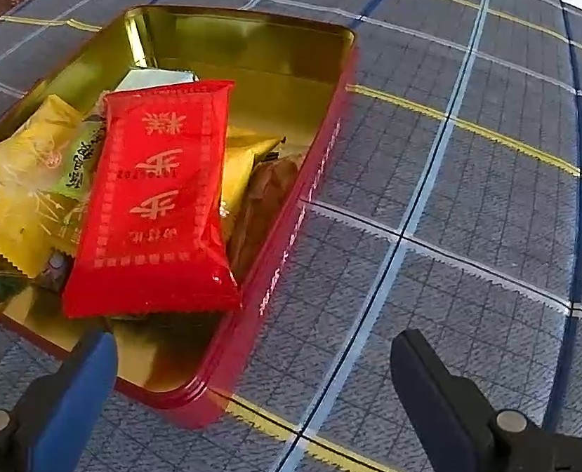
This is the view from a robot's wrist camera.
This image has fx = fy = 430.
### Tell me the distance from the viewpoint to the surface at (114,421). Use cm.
~16.0 cm

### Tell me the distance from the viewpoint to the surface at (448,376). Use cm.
~8.9 cm

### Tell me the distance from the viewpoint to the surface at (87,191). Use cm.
~15.6 cm

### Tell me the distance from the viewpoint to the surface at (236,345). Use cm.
~15.0 cm

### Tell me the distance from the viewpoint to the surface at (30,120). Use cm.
~17.8 cm

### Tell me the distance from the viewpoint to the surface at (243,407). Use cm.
~16.7 cm

